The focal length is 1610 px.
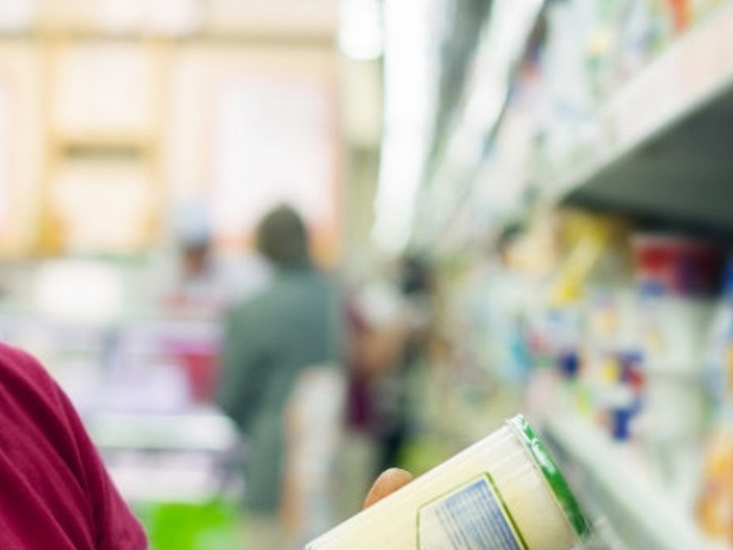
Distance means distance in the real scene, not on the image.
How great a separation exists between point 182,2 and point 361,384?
8.67ft

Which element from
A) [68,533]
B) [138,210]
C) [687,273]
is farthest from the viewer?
[138,210]

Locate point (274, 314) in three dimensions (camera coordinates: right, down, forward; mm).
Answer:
(-336, 144, 5868)

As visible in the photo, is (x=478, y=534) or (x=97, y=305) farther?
(x=97, y=305)

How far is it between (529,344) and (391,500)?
211cm

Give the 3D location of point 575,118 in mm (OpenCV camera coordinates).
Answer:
(298, -225, 2325)

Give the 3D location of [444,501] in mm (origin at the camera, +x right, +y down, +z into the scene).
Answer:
(52, 154, 1109)

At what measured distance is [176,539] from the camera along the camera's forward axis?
6.10 m

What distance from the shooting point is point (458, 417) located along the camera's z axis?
647cm

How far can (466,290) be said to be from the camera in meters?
6.72

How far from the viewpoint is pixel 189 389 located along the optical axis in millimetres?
6362

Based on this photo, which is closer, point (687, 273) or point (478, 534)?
point (478, 534)

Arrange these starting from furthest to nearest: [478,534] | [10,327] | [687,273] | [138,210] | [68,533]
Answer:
[138,210] → [10,327] → [687,273] → [68,533] → [478,534]

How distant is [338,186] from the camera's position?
7.78 metres

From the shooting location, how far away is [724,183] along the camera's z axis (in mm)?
1959

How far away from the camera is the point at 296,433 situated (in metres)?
5.64

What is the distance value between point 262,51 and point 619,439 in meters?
6.72

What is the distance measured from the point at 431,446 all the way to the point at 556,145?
7904 millimetres

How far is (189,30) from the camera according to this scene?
27.3 feet

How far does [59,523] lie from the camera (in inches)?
56.3

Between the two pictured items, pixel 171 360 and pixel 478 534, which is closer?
pixel 478 534

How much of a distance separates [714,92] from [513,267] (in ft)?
9.31

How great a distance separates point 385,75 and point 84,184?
92.4 inches
